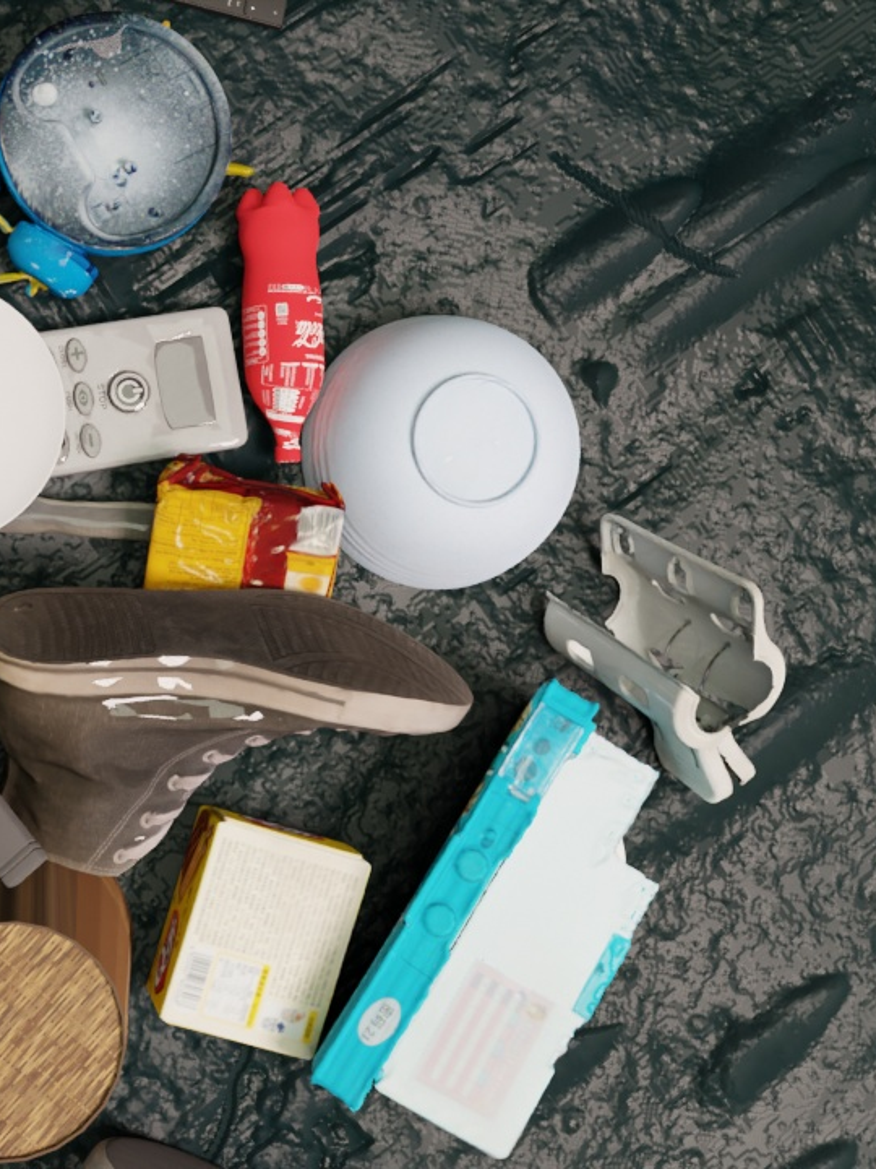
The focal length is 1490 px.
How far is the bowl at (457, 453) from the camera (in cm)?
77.2
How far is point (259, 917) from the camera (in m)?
0.73
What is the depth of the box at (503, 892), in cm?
77.3
